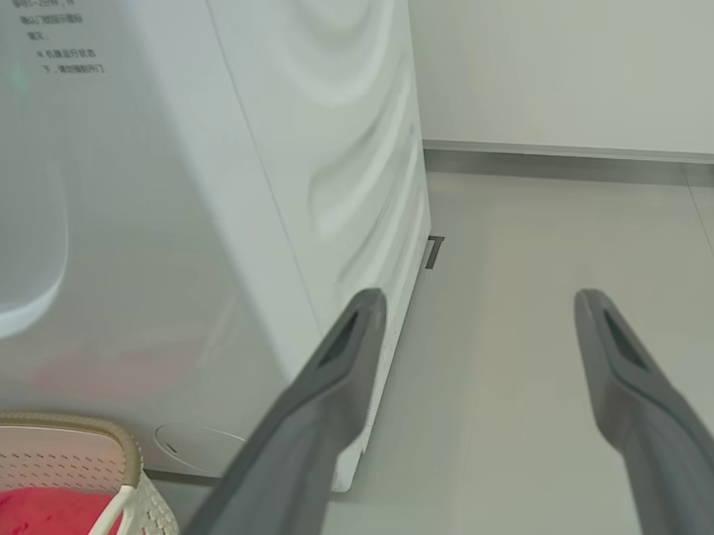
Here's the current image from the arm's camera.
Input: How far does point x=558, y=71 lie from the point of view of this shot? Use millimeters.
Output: 751 millimeters
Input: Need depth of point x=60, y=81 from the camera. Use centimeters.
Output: 24.2 centimeters
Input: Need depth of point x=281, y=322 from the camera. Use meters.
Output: 0.340 meters
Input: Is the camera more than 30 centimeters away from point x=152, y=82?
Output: no
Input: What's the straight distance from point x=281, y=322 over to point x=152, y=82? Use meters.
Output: 0.163 meters
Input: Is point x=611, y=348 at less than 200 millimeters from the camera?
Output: yes
